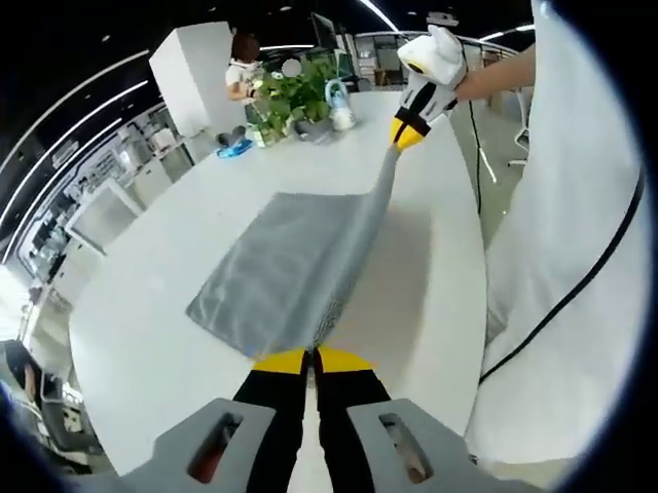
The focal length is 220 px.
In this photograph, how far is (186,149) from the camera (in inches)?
122.51

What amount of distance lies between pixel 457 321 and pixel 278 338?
23.1 centimetres

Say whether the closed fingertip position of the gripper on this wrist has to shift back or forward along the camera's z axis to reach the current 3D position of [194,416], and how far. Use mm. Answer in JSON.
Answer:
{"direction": "back", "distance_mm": 78}

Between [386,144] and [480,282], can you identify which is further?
[386,144]

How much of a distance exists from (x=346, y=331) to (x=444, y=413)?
0.162m

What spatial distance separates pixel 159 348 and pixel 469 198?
66.7 centimetres

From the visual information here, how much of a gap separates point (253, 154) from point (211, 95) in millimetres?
2839

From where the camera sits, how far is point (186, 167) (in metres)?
3.327

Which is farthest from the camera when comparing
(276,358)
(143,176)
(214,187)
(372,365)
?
(143,176)

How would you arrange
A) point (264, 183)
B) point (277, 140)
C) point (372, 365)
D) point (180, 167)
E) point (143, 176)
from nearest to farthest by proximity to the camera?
point (372, 365), point (264, 183), point (277, 140), point (143, 176), point (180, 167)

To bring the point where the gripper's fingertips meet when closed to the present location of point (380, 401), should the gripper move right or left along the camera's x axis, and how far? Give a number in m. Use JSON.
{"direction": "right", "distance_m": 0.024}

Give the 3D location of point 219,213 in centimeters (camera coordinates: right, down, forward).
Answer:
(-26.4, -9.6, 52.5)

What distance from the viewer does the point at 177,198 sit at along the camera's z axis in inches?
27.71

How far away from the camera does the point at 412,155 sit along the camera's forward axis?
1.701ft

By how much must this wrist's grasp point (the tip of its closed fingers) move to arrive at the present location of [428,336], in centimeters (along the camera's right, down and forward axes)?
(13.3, 5.4, 10.1)

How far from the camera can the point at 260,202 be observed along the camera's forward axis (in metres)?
0.504

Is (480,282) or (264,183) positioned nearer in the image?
(480,282)

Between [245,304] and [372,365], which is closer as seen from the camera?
[372,365]

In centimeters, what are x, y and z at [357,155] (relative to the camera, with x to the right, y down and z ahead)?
(10.5, -26.6, 56.9)

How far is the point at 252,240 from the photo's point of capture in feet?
1.310

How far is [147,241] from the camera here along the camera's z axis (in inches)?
21.62

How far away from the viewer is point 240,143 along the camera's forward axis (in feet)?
2.729

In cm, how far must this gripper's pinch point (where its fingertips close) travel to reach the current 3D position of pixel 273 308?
18.2

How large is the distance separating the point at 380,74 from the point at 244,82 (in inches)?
233.13

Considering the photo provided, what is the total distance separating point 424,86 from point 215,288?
0.459 metres

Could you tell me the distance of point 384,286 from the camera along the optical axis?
11.27 inches

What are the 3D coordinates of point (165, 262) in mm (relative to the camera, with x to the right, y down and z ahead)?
(-387, 32, 444)
